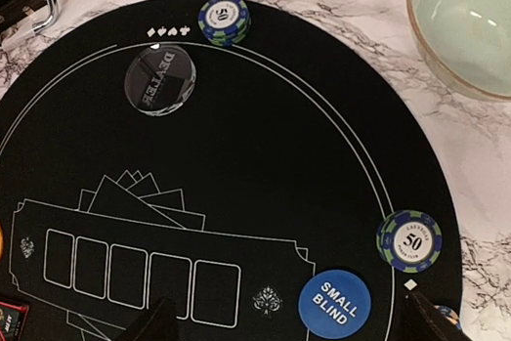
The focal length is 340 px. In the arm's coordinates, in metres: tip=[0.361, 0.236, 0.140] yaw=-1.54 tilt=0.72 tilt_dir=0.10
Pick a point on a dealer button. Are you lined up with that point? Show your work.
Dealer button: pixel (159, 79)
Spot straight below the gripper: (299, 272)
Offset right in the picture ≈ -0.107 m
Offset up in the picture ≈ 0.142 m
Picture right, in the arm's axes = (cos(yaw), sin(yaw)) = (cos(-1.54), sin(-1.54)) = (0.031, -1.000)
Picture up, in the arm's axes = (-sin(yaw), cos(yaw)) = (1.000, 0.031)
Move = offset right × picture right + offset up × picture up = -0.107 × (0.031, -1.000) + 0.142 × (1.000, 0.031) = (0.139, 0.111) m
Goal = tip + move = (0.361, 0.236) + (0.139, 0.111) = (0.500, 0.347) m
Distance to move = √(0.139² + 0.111²) = 0.178 m
Lined up (within 0.02 m)? 0.178 ≥ 0.02, so no
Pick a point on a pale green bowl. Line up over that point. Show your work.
Pale green bowl: pixel (482, 22)
Spot straight below the gripper: (299, 272)
Offset right in the picture ≈ 0.147 m
Offset up in the picture ≈ 0.174 m
Picture right, in the arm's axes = (cos(yaw), sin(yaw)) = (cos(-1.54), sin(-1.54)) = (0.031, -1.000)
Picture up, in the arm's axes = (-sin(yaw), cos(yaw)) = (1.000, 0.031)
Move = offset right × picture right + offset up × picture up = 0.147 × (0.031, -1.000) + 0.174 × (1.000, 0.031) = (0.179, -0.142) m
Goal = tip + move = (0.361, 0.236) + (0.179, -0.142) = (0.540, 0.094) m
Distance to move = √(0.179² + (-0.142)²) = 0.228 m
Lined up before the move (within 0.02 m)? 0.228 ≥ 0.02, so no
